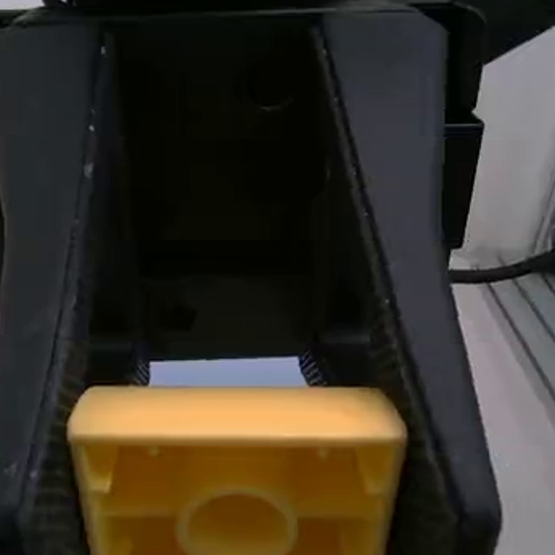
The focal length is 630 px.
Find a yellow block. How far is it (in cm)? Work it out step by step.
Pixel: (238, 504)
Edge pixels: (89, 532), (386, 532)
Size in the image = 386 - 89 = 297 px
Physical size ≈ 3.1 cm
Distance = focal length * physical size / size in the image = 630 * 3.1 / 297 = 6.6 cm
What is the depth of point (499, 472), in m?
0.50
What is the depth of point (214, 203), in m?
0.12
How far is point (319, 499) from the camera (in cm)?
6.4
